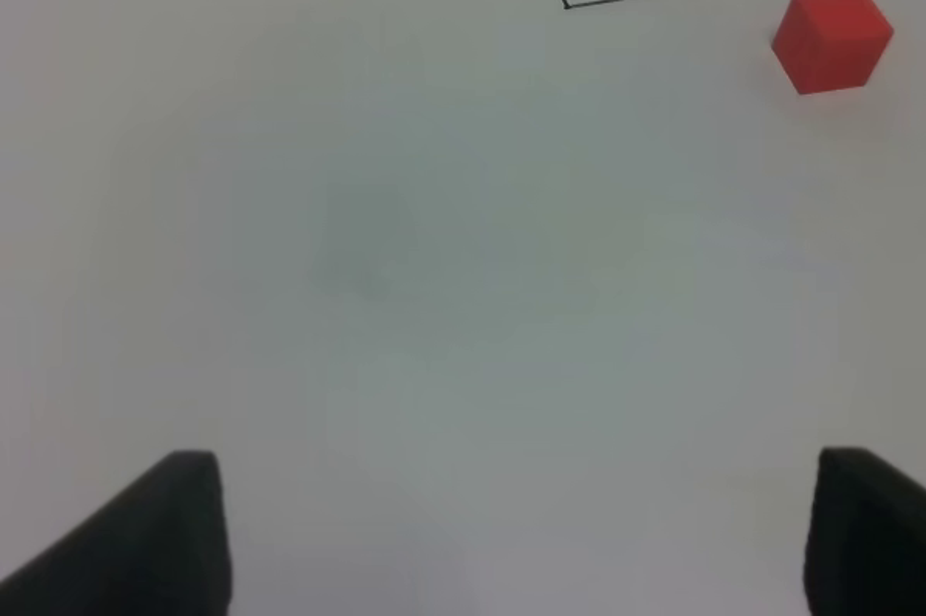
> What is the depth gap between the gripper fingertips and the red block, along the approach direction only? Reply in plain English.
Moving straight along its axis, the tool tip reaches the level of the red block after 0.379 meters.
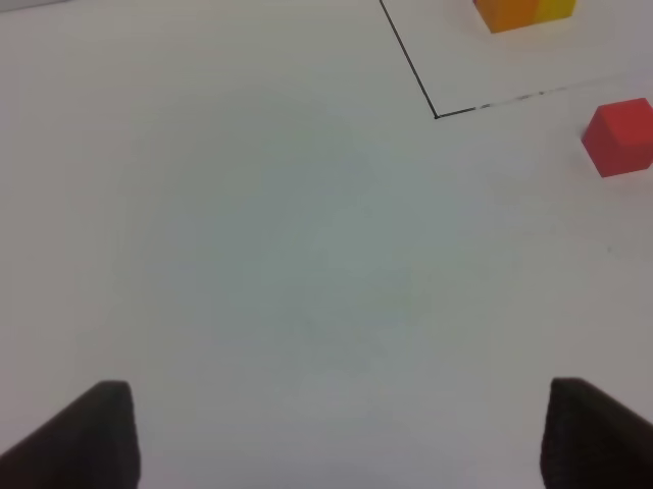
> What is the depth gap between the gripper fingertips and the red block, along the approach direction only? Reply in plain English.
Moving straight along its axis, the tool tip reaches the level of the red block after 0.343 meters.
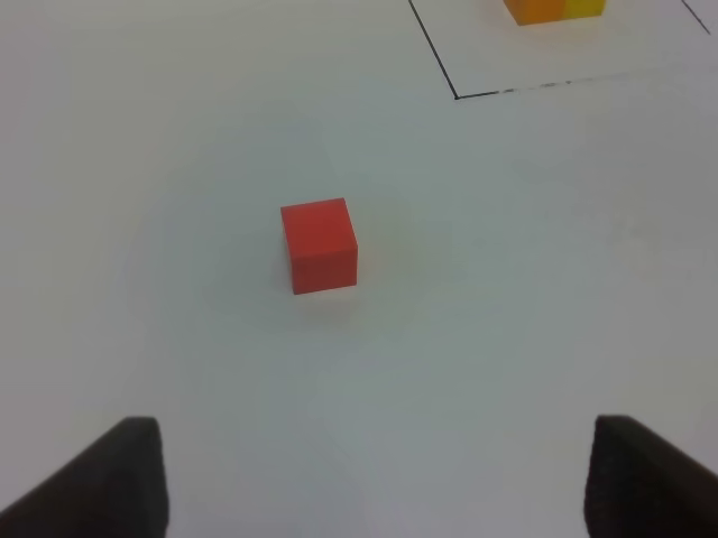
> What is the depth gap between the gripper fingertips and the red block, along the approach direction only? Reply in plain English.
Moving straight along its axis, the tool tip reaches the level of the red block after 0.284 meters.
